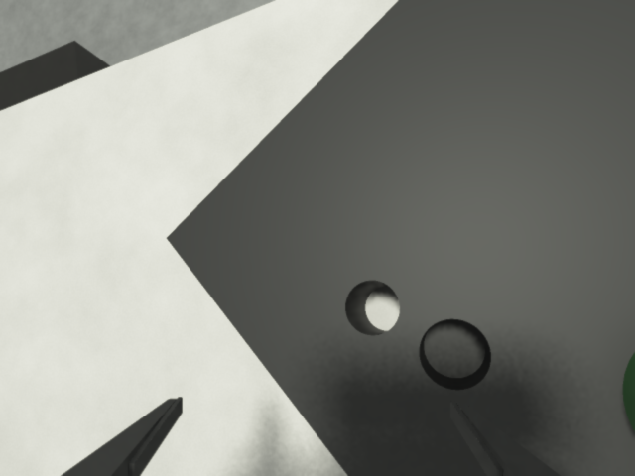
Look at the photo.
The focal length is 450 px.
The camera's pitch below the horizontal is 71 degrees.
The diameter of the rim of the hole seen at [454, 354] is 0.023 m.
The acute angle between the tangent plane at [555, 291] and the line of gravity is 90 degrees.
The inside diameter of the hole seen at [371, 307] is 0.020 m.
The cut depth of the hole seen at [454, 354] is 0.028 m.
